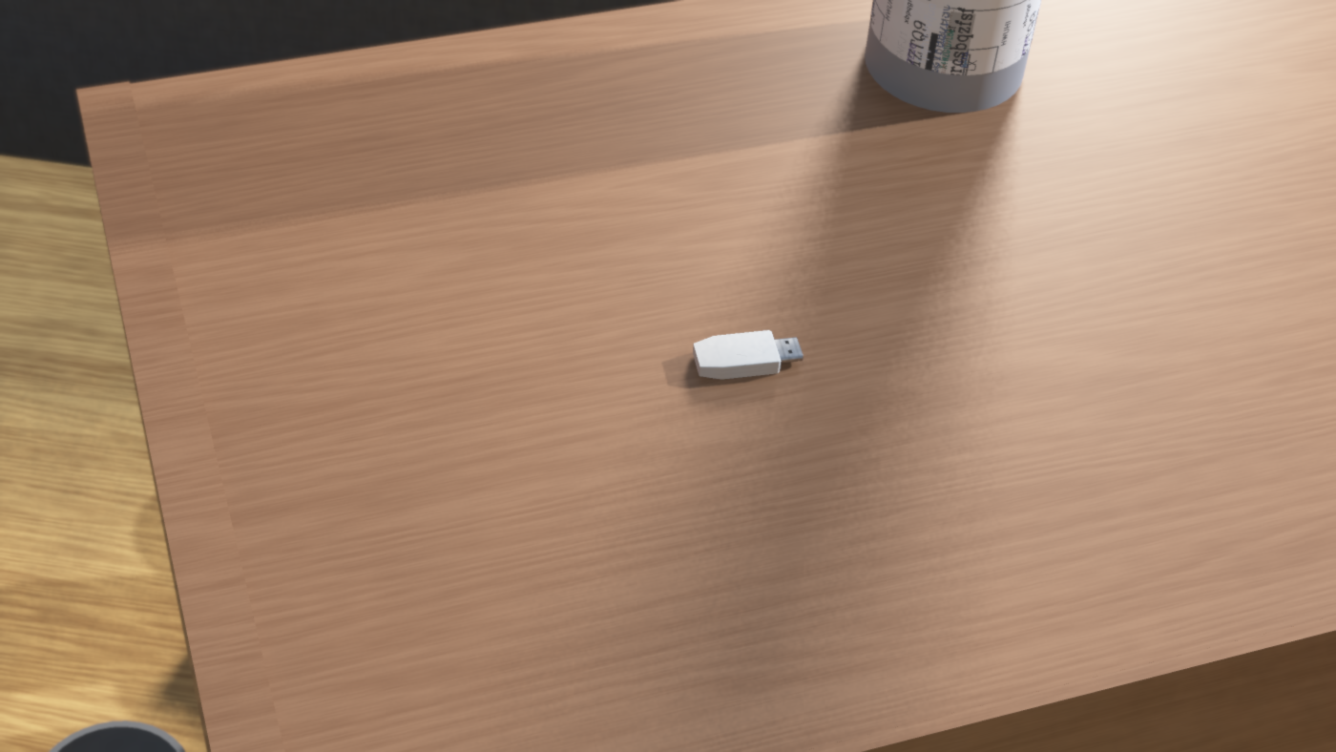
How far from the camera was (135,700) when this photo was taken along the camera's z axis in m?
1.00

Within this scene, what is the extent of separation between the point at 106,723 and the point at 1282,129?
1.776ft

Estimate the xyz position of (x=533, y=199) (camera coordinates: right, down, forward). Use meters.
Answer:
(-0.040, -0.052, 0.601)

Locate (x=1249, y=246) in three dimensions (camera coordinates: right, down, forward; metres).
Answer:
(0.174, -0.039, 0.604)

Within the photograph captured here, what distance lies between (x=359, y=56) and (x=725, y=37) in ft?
0.39

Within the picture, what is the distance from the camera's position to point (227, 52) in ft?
4.42

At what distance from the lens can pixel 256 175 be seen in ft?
1.97

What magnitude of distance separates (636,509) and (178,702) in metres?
0.55

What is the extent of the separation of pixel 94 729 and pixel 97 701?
14.2cm

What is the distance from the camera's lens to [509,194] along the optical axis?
23.70 inches

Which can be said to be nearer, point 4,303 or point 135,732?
point 135,732

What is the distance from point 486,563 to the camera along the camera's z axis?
506mm

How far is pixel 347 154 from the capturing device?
0.61 m

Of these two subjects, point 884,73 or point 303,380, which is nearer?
point 303,380

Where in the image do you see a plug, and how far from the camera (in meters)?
[744, 354], 0.554 meters

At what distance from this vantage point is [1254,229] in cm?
61.0

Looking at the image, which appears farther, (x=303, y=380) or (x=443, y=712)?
(x=303, y=380)

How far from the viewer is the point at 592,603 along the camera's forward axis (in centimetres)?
49.9
